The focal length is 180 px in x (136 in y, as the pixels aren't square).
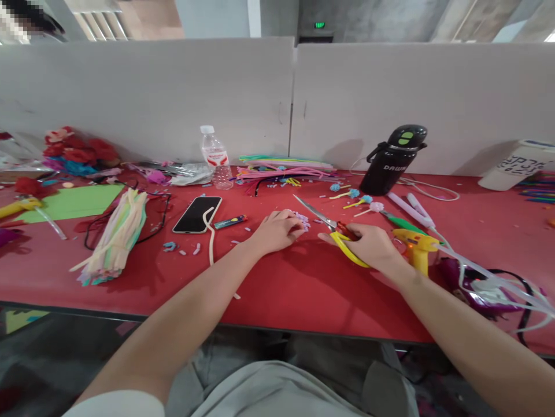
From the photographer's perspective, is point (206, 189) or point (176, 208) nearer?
point (176, 208)

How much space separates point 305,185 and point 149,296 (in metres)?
0.51

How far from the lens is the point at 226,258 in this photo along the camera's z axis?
0.959 feet

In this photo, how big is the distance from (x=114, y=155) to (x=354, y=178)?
0.85 m

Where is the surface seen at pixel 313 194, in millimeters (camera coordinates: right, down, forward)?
(109, -54, 537)

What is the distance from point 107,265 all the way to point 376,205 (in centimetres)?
57.9

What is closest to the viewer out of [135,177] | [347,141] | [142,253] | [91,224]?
[142,253]

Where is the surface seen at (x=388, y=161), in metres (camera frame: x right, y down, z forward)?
(0.281, -0.158, 0.455)

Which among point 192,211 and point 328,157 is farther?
point 328,157

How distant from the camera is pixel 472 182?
0.62m

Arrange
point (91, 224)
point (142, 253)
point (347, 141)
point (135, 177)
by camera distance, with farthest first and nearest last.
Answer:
point (135, 177), point (347, 141), point (91, 224), point (142, 253)

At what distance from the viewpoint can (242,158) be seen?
23.59 inches

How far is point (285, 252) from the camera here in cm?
36.6

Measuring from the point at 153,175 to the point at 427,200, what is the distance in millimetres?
875

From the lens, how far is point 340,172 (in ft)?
2.06

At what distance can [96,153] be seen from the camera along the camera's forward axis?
23.86 inches

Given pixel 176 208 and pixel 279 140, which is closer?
pixel 176 208

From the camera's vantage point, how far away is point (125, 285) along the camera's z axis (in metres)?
0.31

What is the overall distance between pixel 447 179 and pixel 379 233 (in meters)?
0.57

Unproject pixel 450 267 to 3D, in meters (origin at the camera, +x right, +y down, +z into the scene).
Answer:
(0.309, 0.139, 0.320)

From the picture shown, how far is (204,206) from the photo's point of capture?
1.548ft

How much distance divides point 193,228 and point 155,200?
0.21 meters

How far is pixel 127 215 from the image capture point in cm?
40.5
